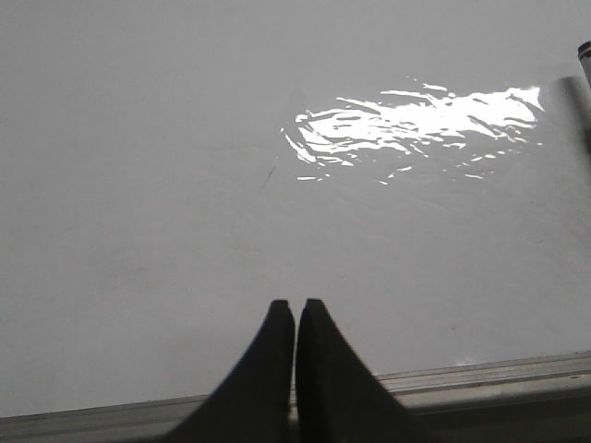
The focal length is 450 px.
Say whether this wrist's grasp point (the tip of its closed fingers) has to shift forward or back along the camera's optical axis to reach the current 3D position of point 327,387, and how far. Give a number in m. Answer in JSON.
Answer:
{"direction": "back", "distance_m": 0.041}

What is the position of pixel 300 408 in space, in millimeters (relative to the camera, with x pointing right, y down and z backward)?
(1, 45, -100)

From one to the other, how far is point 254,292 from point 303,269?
3.2 cm

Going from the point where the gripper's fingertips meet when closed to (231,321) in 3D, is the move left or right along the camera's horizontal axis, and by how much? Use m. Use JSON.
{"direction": "left", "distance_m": 0.037}

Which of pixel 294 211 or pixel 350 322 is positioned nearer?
pixel 350 322

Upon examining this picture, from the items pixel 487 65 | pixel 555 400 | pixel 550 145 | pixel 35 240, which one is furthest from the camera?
pixel 487 65

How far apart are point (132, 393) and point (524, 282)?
23.1cm

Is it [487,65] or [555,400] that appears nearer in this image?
[555,400]

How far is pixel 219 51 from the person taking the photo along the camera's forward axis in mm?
326

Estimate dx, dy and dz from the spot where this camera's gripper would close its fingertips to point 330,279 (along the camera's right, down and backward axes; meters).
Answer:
(0.021, 0.012, -0.155)

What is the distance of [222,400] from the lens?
0.070 meters

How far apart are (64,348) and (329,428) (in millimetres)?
241

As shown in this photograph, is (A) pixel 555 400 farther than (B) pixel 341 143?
No

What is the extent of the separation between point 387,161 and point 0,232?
243 millimetres

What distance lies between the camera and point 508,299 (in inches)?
10.50

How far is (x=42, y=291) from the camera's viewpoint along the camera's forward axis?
0.267 metres

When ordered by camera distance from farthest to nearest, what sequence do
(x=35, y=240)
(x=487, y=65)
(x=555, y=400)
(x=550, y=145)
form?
(x=487, y=65) > (x=550, y=145) > (x=35, y=240) > (x=555, y=400)

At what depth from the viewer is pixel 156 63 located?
1.056 ft

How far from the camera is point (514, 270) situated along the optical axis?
272 mm

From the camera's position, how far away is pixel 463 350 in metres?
0.258

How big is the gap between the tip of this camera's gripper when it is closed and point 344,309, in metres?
0.155

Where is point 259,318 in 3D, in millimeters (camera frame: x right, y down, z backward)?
(-21, 67, -263)

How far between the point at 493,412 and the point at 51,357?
0.800ft

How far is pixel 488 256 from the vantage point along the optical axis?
275 millimetres

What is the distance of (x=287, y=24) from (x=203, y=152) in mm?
117

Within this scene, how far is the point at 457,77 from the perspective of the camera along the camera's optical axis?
31.7cm

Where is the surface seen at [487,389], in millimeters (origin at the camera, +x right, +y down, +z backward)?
(104, 102, -250)
